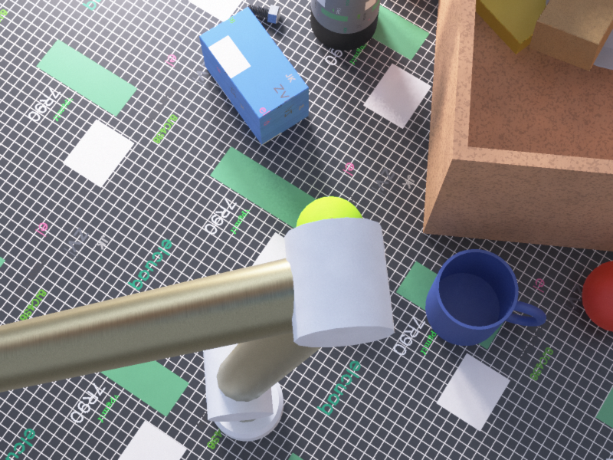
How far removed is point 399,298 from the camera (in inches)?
41.43

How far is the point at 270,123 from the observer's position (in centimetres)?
106.1

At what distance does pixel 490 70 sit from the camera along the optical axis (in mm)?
1126

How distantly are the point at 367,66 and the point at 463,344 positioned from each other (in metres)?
0.329

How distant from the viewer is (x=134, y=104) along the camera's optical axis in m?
1.115

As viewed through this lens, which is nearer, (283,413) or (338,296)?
(338,296)

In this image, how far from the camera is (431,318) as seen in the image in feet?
3.357

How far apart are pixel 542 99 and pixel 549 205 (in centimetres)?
20.7

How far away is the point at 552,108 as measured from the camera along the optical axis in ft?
3.650

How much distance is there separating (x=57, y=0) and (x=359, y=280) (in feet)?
2.446

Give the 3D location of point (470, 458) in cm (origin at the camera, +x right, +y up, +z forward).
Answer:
(16.3, -22.7, 100.5)

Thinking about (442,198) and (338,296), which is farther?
(442,198)

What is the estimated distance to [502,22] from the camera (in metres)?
1.114

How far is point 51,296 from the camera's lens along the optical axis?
1.052 m

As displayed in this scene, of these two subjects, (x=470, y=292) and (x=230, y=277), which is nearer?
(x=230, y=277)

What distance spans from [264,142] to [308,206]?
0.360 feet

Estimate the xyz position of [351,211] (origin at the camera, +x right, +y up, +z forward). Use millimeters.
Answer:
(45, 19, 1019)
